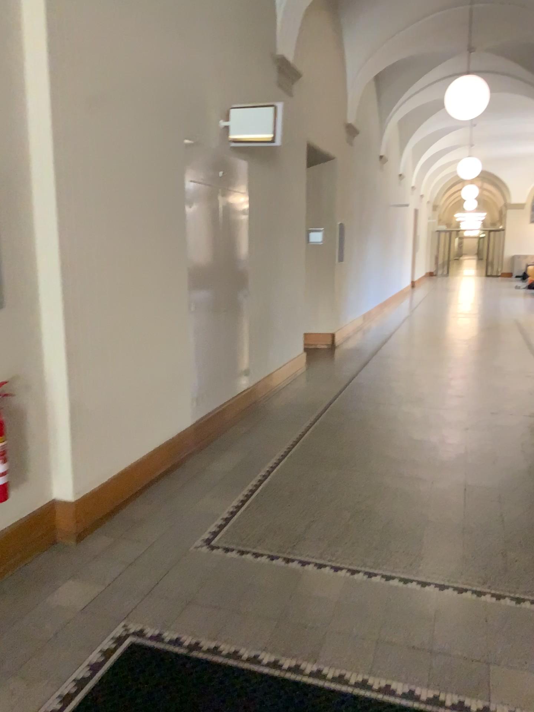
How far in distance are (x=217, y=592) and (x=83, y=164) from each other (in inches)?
85.4

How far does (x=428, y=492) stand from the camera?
144 inches

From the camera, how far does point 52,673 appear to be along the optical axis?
6.95 ft

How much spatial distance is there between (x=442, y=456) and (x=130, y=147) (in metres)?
2.95

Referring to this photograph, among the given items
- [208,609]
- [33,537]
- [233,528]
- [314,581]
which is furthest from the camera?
[233,528]

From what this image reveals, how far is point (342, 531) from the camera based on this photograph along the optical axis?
125 inches

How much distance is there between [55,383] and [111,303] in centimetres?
59

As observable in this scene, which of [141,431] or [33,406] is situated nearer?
[33,406]

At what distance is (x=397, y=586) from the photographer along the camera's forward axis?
266 cm

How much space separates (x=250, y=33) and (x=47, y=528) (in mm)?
4134

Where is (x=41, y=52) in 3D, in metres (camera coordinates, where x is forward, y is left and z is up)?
(2.70, 1.02, 1.34)

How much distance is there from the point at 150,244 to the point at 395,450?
2.31 m

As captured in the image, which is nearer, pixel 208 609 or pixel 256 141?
pixel 208 609

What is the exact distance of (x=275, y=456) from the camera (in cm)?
431

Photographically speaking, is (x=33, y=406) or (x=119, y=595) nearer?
(x=119, y=595)

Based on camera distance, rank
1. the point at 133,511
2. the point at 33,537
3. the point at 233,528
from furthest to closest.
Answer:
the point at 133,511
the point at 233,528
the point at 33,537

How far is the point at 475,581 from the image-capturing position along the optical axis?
8.81 ft

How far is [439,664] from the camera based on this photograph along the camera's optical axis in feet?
7.10

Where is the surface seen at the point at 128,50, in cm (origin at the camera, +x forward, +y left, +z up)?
(326, 76, 163)

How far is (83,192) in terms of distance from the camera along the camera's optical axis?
304cm

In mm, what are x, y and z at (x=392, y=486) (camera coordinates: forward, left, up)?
(3748, -795, -872)

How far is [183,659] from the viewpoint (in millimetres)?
2213

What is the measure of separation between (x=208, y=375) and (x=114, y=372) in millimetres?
1305
